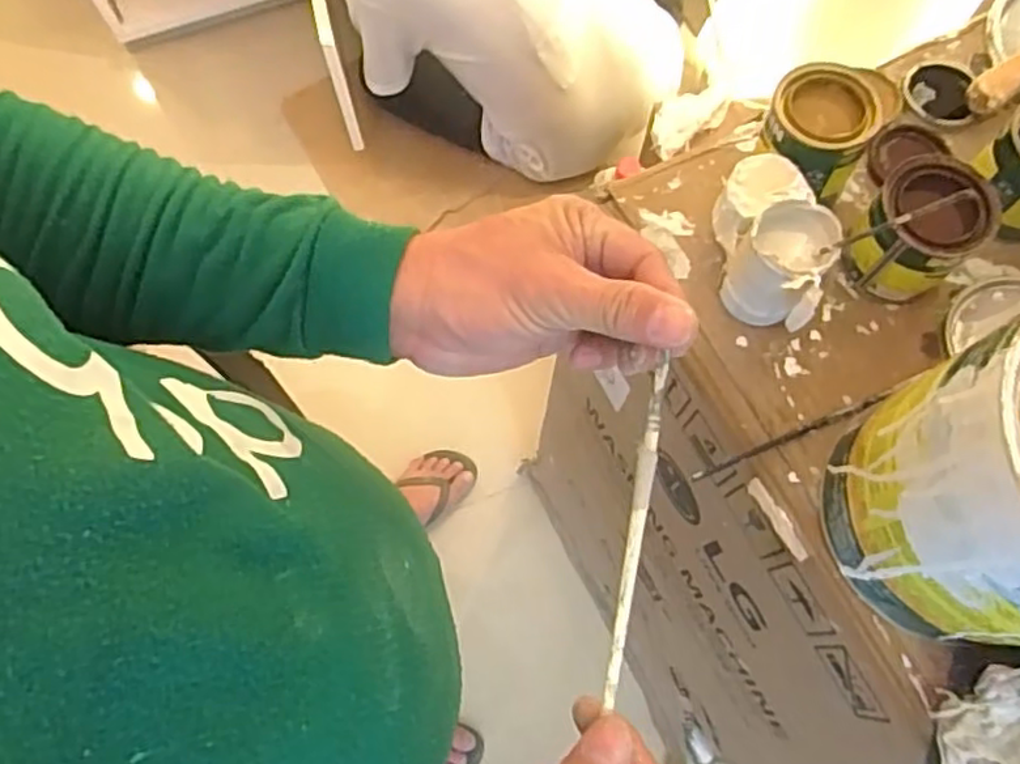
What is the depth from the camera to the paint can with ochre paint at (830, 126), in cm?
55.4
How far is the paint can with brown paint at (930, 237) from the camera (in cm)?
52.7
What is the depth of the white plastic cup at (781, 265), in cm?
52.2
